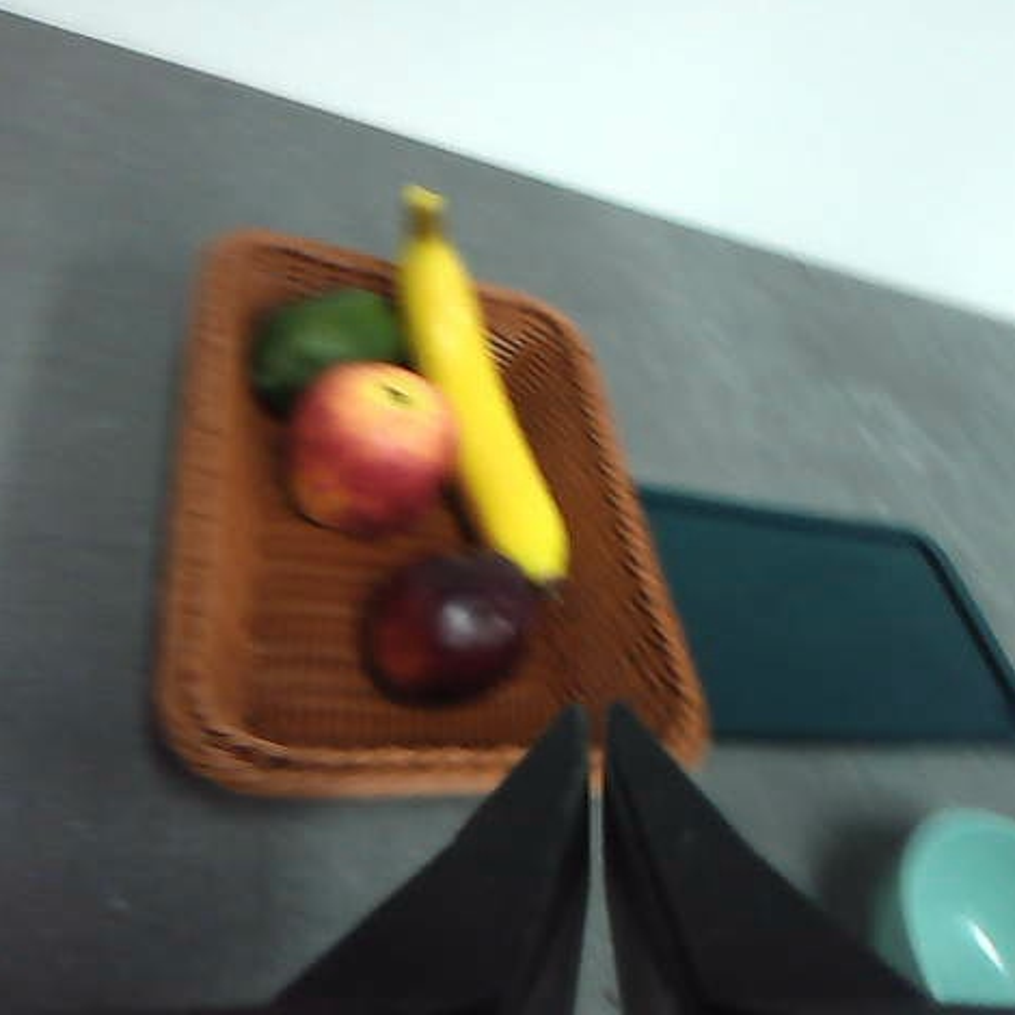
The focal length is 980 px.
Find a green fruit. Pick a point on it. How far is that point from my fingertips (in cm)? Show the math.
Where the fingertips would meet: at (605, 733), depth ≈ 12.3 cm
Green fruit: at (325, 335), depth ≈ 43.7 cm
Forward = object depth - fingertip depth = 43.7 - 12.3 = 31.4 cm
Right of the fingertips ≈ -12.2 cm
Down from the fingertips ≈ -10.2 cm
Straight-line distance = sqrt(forward^2 + right^2 + down^2) = sqrt(31.4^2 + (-12.2)^2 + (-10.2)^2) = 35.2 cm
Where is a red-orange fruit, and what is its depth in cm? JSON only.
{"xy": [368, 441], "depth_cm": 39.0}
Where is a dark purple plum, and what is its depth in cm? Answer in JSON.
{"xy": [445, 629], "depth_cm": 35.2}
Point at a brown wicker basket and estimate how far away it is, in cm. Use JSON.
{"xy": [221, 629], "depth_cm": 33.5}
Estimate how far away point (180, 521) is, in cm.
34.0
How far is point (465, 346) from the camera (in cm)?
46.7
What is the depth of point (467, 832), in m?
0.090
